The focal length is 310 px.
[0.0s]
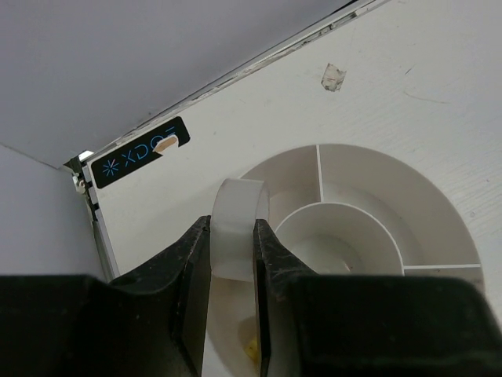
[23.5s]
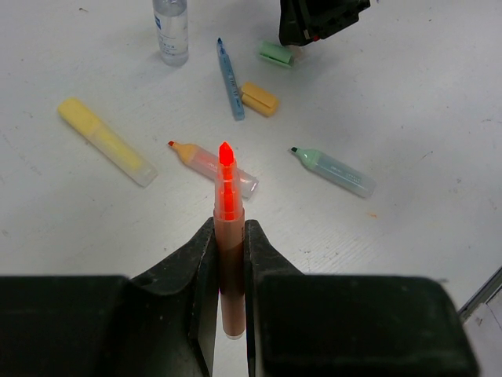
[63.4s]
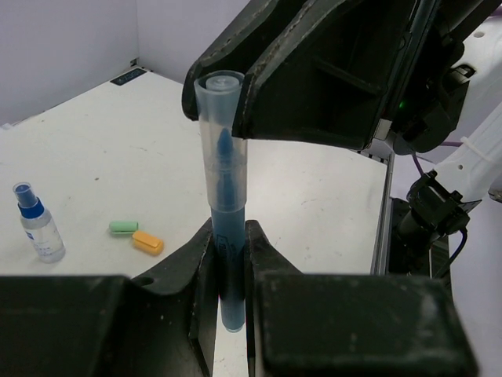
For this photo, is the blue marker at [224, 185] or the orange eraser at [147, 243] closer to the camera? Should be the blue marker.
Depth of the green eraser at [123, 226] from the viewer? That's 455 mm.
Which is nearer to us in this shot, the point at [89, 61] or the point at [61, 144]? The point at [61, 144], by the look of it.
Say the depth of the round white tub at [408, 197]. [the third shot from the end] The round white tub at [408, 197] sits about 181 mm away.
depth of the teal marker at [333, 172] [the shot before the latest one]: Close to 343 mm.
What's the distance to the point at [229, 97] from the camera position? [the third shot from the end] Around 320 mm.
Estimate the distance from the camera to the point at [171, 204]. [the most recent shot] The camera is 519 mm from the point at [171, 204].
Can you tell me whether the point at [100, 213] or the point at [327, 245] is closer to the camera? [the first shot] That would be the point at [327, 245].
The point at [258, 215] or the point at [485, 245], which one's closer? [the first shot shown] The point at [258, 215] is closer.
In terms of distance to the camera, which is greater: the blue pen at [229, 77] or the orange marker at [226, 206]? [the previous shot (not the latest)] The blue pen, it's more distant.
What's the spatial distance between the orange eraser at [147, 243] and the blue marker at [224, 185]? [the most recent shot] My estimate is 383 mm.
